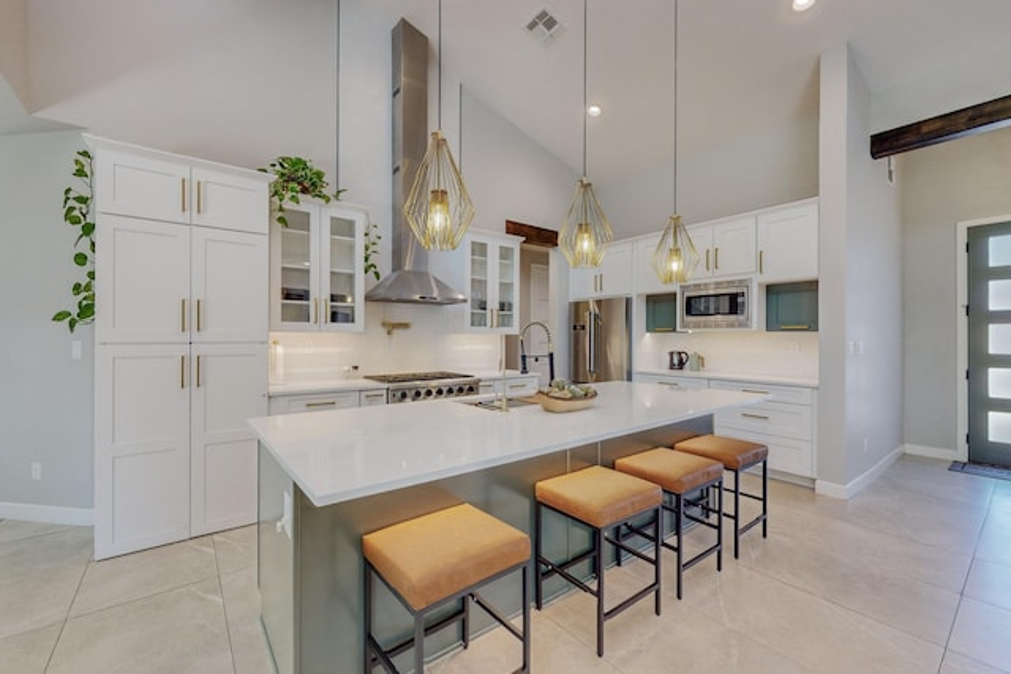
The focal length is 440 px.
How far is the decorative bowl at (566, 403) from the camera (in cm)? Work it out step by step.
Endpoints: (537, 401), (595, 403)
Physical size ≈ 30.7 cm
Apparent size = √((595 − 537)² + (403 − 401)²) = 58 px
Depth = focal length × physical size / apparent size = 440 × 30.7 / 58 = 232.9 cm
